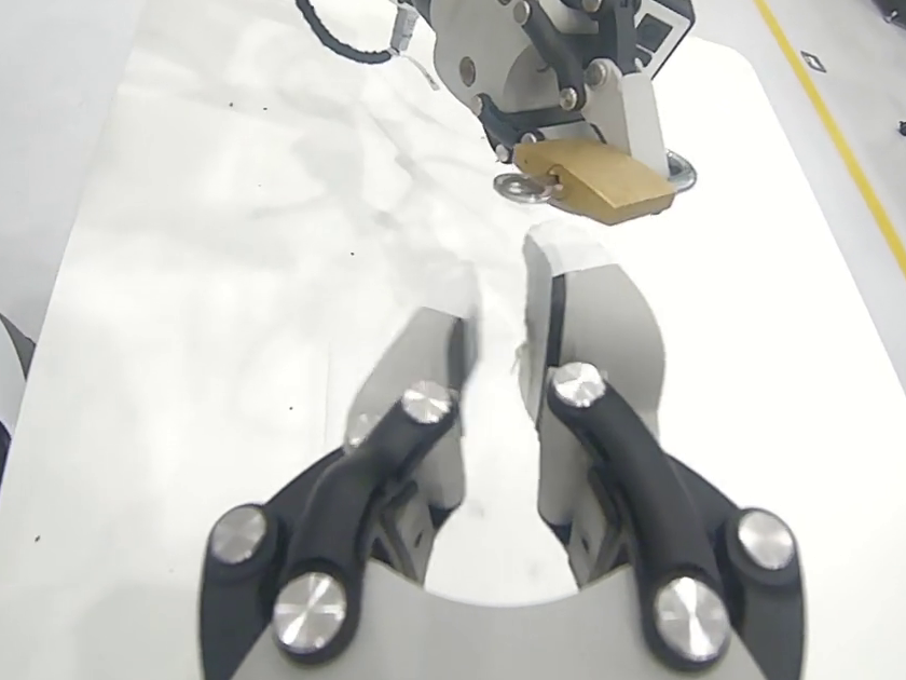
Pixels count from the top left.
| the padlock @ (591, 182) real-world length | 5 centimetres |
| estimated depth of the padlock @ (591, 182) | 16 centimetres |
